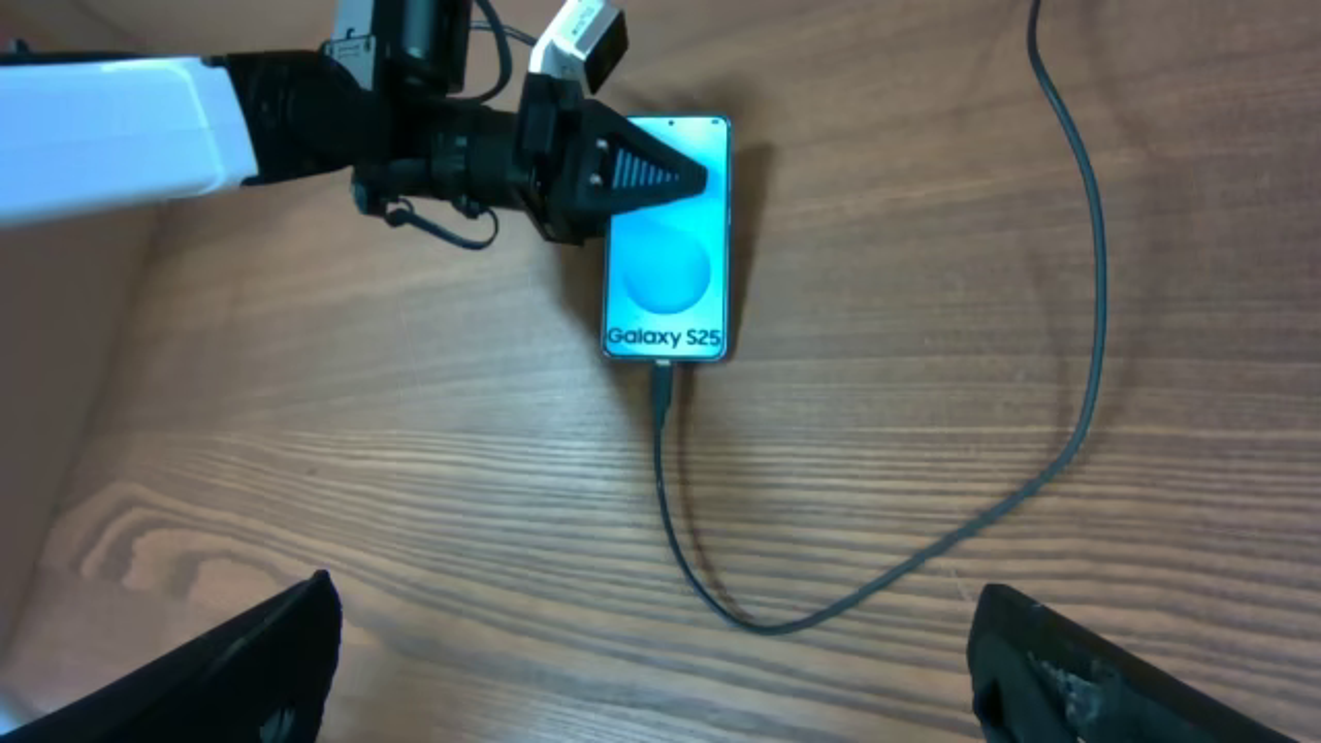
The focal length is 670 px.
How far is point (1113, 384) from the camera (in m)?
0.280
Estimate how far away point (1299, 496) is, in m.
0.241
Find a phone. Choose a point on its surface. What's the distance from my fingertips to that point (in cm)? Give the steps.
Where the fingertips would meet: pixel (652, 616), depth ≈ 9.5 cm
Phone: pixel (667, 240), depth ≈ 38.8 cm
Forward = object depth − fingertip depth = 38.8 − 9.5 = 29.3 cm
Right of the fingertips ≈ 0.8 cm
Down from the fingertips ≈ -11.0 cm
Straight-line distance = √(forward² + right² + down²) = √(29.3² + 0.8² + (-11.0)²) = 31.3 cm
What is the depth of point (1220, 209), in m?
0.280
